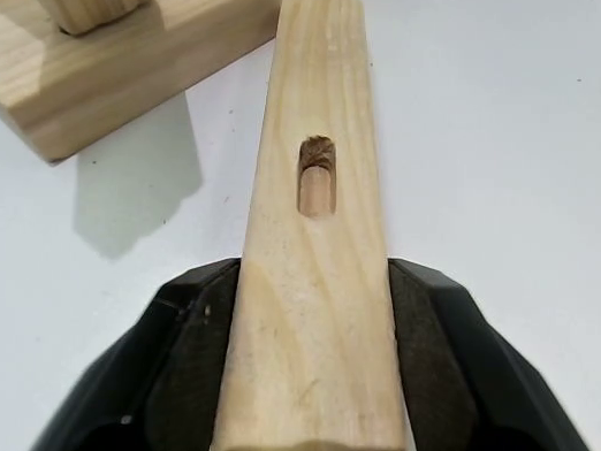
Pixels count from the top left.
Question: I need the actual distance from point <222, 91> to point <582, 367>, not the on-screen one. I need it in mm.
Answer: 169

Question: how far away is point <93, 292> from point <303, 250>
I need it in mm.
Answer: 65

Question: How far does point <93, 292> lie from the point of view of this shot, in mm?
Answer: 106

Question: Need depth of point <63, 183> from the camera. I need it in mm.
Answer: 128

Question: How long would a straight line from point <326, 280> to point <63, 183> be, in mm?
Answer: 101

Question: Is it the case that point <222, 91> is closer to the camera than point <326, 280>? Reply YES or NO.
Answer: NO

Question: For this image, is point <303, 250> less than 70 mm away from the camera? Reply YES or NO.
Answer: NO

